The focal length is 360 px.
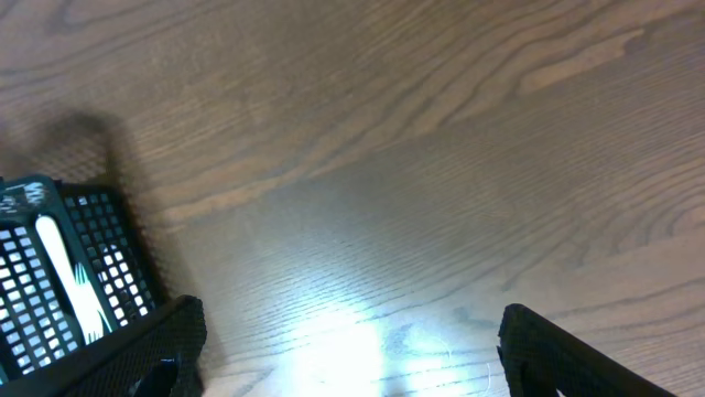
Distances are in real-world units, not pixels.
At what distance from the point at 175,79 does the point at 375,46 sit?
20.7cm

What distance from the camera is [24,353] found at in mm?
346

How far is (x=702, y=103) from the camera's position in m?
0.326

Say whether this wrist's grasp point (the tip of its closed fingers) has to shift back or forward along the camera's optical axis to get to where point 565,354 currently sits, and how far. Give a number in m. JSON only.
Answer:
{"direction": "back", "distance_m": 0.028}

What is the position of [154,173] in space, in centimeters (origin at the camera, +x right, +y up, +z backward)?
(-20.8, 2.5, -38.1)

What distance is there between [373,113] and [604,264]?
272 millimetres

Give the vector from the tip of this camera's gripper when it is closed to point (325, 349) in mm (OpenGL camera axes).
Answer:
(-25, -130, -292)

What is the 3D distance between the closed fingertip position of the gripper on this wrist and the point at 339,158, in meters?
0.277

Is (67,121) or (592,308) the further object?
(67,121)

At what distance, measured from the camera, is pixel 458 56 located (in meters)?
0.340

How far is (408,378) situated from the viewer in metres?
0.382

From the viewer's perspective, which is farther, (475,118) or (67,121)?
(67,121)

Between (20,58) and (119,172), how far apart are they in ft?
0.522

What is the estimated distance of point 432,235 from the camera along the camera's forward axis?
36.2cm

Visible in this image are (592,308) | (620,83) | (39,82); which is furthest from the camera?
(39,82)

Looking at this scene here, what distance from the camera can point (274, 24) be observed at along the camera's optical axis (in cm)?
35.2

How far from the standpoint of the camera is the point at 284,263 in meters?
0.379

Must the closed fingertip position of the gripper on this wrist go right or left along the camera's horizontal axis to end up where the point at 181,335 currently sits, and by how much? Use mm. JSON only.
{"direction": "left", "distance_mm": 40}

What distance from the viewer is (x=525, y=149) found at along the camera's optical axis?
13.56 inches

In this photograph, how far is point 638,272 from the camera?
34.8 cm

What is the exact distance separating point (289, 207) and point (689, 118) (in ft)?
1.274

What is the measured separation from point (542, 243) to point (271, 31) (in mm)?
341

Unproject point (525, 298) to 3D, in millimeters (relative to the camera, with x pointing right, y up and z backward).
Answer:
(180, -103, -361)

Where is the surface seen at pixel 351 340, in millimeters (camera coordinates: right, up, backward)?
(3, -154, -383)

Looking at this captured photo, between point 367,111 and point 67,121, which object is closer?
point 367,111

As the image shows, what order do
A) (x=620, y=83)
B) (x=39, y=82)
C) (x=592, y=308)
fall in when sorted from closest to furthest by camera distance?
(x=620, y=83) < (x=592, y=308) < (x=39, y=82)

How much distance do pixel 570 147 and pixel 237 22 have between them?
13.69 inches
